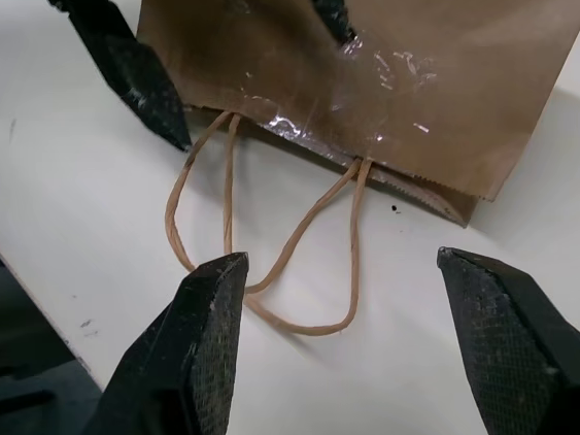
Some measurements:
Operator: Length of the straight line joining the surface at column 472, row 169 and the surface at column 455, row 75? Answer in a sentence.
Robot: Measured in 3D, the distance from the surface at column 472, row 169 to the surface at column 455, row 75 is 1.6in.
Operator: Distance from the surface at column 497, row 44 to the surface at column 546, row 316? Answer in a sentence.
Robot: Between the surface at column 546, row 316 and the surface at column 497, row 44, the distance is 5.5in.
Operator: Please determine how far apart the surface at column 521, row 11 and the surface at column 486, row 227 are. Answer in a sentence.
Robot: Measured point to point, the surface at column 521, row 11 and the surface at column 486, row 227 are 3.7in apart.
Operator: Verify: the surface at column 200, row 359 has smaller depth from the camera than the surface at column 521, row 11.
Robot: yes
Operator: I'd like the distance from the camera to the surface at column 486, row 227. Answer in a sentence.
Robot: Relative to the camera, the surface at column 486, row 227 sits at a depth of 7.7in.
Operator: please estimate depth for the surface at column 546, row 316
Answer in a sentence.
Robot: Measured from the camera, the surface at column 546, row 316 is 2.6in away.
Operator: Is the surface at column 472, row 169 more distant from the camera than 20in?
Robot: no
